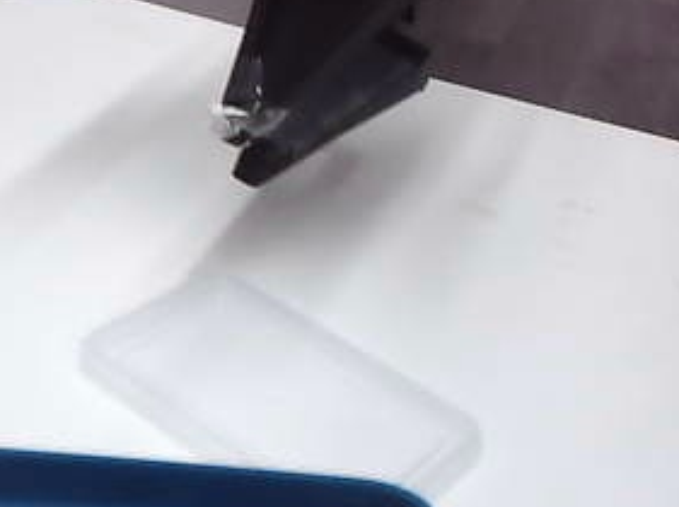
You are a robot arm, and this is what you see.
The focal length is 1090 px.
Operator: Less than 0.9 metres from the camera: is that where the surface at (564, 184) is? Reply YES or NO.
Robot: YES
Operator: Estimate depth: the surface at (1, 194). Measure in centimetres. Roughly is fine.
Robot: 40 centimetres
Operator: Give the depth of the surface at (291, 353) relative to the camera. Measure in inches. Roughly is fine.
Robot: 14 inches
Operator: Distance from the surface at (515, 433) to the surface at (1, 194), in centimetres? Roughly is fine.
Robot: 21 centimetres
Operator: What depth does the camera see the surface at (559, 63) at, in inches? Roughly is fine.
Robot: 84 inches
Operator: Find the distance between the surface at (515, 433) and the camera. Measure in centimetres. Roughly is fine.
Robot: 33 centimetres
